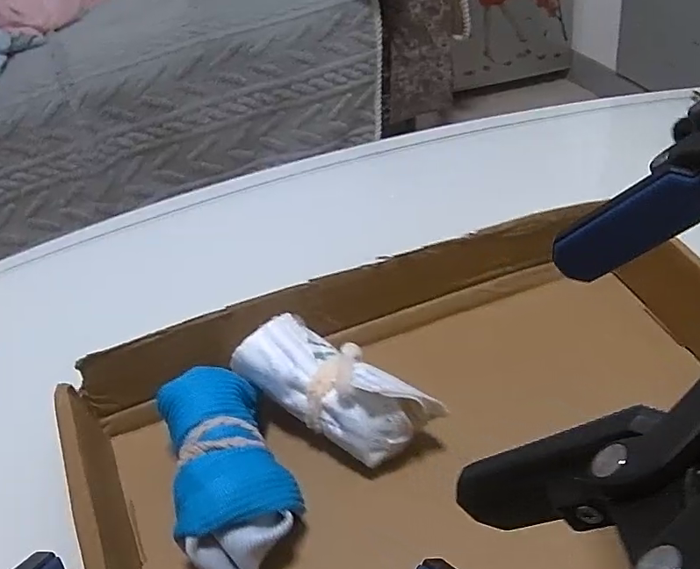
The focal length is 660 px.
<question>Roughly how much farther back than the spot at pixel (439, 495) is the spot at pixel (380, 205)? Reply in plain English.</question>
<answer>The spot at pixel (380, 205) is farther by 181 mm.</answer>
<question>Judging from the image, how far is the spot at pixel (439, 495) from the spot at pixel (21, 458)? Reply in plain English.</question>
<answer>That's roughly 214 mm.</answer>
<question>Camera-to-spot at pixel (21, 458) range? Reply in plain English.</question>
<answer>About 305 mm from the camera.</answer>
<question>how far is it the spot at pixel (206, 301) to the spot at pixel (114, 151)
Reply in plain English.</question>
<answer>~786 mm</answer>
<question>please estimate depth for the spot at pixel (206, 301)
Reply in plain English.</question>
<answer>It's 390 mm away.</answer>
